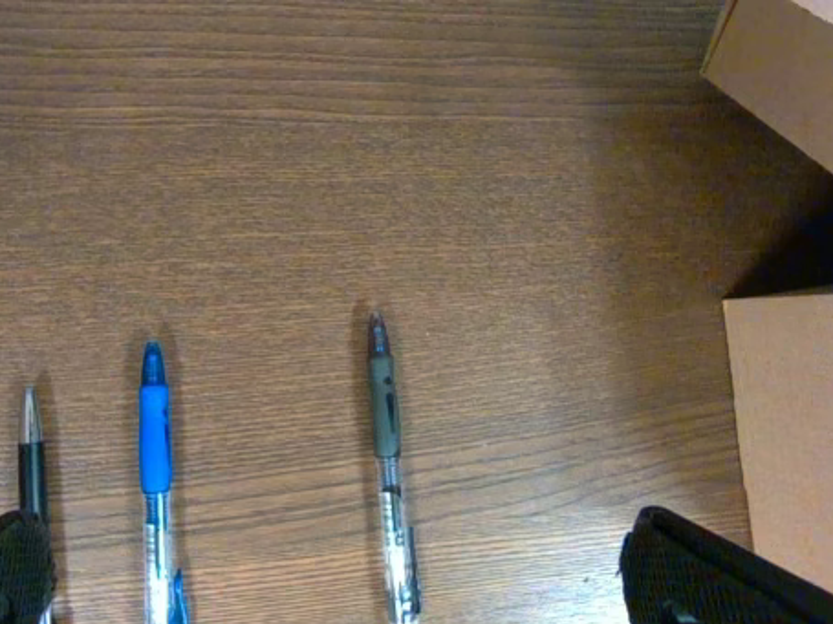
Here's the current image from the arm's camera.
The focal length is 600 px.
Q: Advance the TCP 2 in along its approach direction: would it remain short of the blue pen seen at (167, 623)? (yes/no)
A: yes
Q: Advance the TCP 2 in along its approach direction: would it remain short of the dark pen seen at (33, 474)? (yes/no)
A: yes
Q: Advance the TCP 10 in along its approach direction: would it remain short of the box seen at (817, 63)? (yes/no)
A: no
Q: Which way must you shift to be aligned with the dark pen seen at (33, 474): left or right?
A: left
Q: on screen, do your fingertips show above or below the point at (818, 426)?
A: below
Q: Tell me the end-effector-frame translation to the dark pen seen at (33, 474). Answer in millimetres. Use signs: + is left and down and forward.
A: (118, 75, 106)
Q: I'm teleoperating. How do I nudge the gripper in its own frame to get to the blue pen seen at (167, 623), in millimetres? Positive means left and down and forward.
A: (69, 131, 85)
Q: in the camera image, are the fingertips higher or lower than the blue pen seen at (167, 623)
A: higher
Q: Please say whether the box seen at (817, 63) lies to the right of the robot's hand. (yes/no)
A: yes
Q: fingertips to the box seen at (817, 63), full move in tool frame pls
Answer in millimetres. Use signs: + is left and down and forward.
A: (-161, -66, 150)
